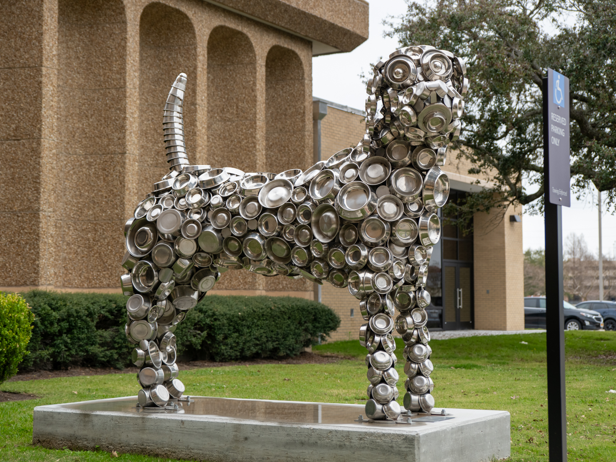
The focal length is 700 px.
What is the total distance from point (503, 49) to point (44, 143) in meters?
9.48

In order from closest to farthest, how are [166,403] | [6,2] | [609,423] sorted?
[166,403] → [609,423] → [6,2]

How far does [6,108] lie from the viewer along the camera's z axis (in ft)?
44.5

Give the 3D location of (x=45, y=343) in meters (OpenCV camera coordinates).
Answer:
(-4.62, 1.99, 12.22)

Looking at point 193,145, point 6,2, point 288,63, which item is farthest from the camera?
point 288,63

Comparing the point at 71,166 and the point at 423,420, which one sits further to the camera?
the point at 71,166

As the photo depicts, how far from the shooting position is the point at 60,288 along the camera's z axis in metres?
14.6

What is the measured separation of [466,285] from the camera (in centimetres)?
2981

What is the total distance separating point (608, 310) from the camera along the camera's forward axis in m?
31.6

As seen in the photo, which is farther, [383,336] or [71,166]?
[71,166]

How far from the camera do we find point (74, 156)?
597 inches

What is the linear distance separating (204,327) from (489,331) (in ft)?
55.4

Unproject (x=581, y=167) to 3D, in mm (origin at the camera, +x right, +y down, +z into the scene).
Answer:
(5378, -1252, 13790)

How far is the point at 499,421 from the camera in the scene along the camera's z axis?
567 centimetres

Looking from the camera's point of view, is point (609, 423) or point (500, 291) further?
point (500, 291)

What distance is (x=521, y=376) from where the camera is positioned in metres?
12.6

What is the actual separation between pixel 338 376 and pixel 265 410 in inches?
269

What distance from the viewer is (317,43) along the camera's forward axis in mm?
19395

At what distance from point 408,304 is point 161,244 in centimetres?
219

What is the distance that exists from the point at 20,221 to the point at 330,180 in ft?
32.1

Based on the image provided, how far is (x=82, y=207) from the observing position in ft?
49.3

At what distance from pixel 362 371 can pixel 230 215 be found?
28.0ft

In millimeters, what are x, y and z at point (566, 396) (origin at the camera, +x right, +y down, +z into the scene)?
(3719, 2378, 10052)
